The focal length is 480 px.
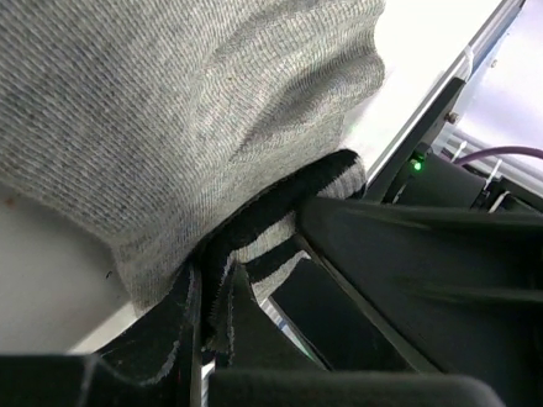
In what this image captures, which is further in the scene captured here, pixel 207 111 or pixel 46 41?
pixel 207 111

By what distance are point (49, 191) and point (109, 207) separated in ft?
0.049

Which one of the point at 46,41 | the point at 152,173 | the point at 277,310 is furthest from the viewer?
the point at 277,310

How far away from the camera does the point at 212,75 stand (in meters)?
0.100

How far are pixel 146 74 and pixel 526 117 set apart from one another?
0.693 m

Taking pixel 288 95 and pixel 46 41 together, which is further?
pixel 288 95

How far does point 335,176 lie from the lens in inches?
6.32

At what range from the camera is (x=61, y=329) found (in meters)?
0.112

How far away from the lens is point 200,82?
97 mm

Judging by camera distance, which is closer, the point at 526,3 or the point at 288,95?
the point at 288,95

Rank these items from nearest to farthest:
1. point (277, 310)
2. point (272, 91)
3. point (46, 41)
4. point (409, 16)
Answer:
1. point (46, 41)
2. point (272, 91)
3. point (277, 310)
4. point (409, 16)

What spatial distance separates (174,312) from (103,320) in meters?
0.039

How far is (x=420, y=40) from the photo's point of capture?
0.257 meters

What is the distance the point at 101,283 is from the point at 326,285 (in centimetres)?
10.1

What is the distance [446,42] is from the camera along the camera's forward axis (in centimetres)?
32.1

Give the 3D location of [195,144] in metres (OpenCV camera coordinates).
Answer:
(-0.016, -0.012, 0.103)

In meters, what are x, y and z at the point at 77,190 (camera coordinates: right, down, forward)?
(-0.034, -0.002, 0.082)

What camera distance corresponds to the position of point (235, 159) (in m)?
0.121

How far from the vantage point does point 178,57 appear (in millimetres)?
87

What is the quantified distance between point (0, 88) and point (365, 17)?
95 mm

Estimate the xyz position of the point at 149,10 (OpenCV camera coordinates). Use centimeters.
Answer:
(-1.9, -3.0, 7.5)

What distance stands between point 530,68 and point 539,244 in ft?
1.793

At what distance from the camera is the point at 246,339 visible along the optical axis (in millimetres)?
86
